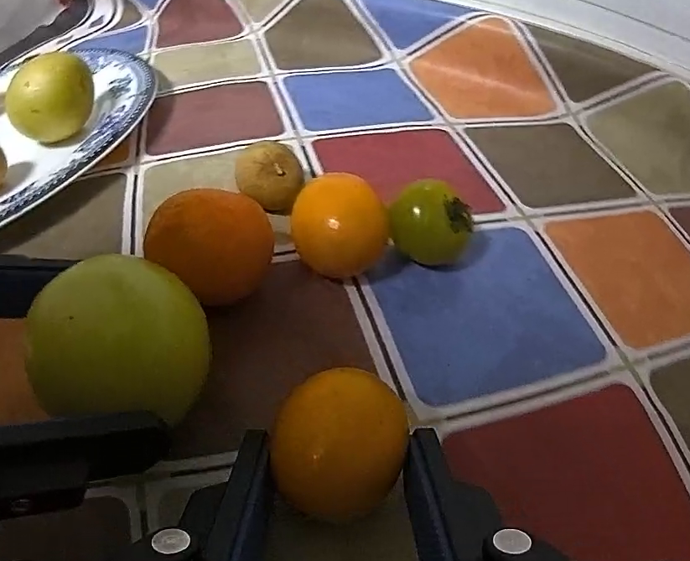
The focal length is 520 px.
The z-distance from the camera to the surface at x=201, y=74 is 11.6 in.
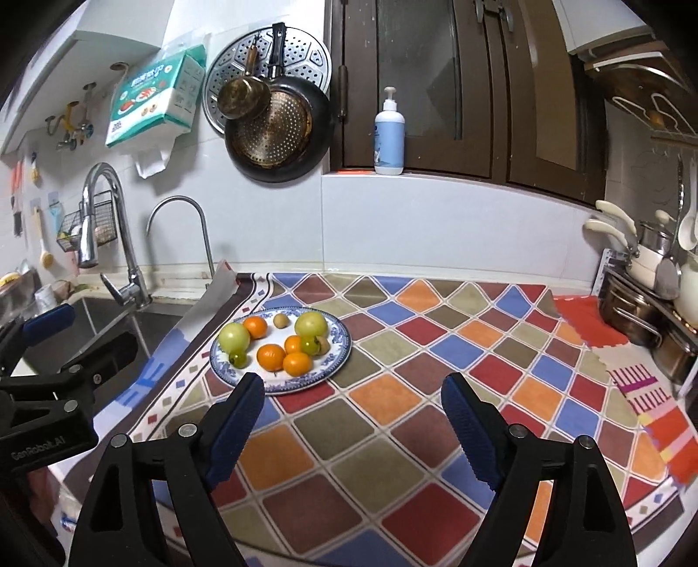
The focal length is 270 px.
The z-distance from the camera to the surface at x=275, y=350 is 13.6 in.
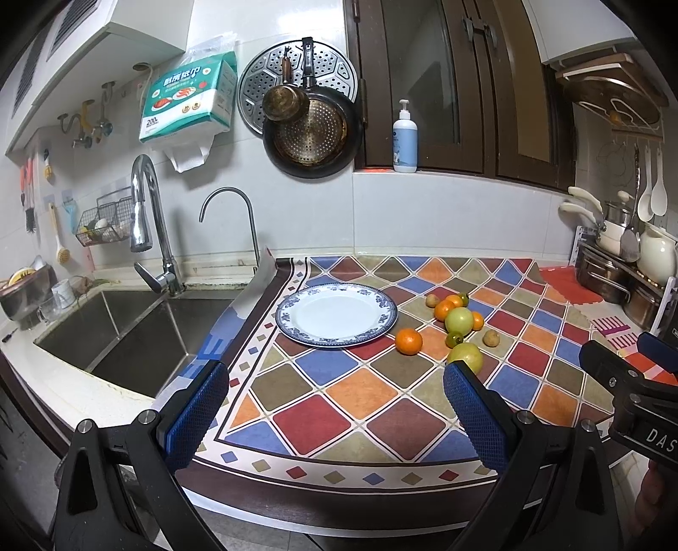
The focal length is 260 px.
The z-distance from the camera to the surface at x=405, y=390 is 12.2 in.
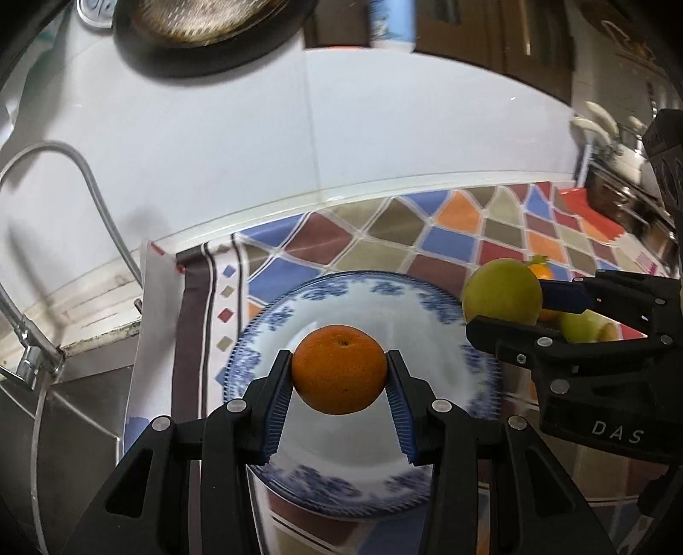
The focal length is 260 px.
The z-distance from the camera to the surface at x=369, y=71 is 9.1 in.
